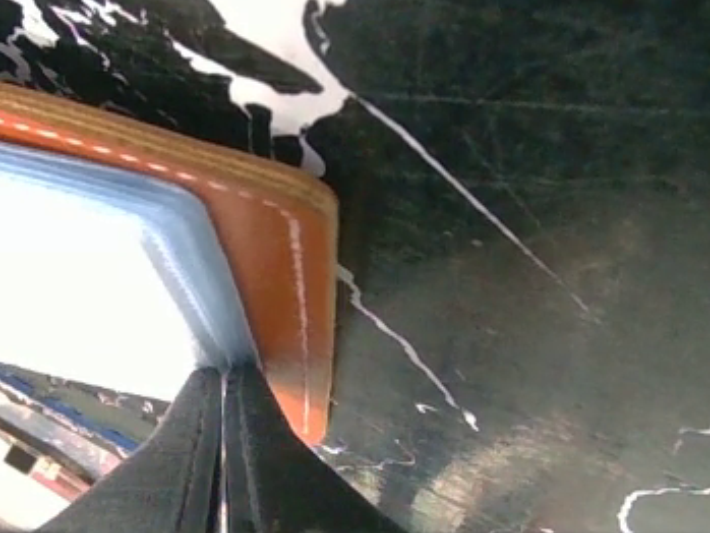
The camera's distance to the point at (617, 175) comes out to 6.6 cm.
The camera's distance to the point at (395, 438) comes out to 15.7 cm.
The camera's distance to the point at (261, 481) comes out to 9.0 cm.
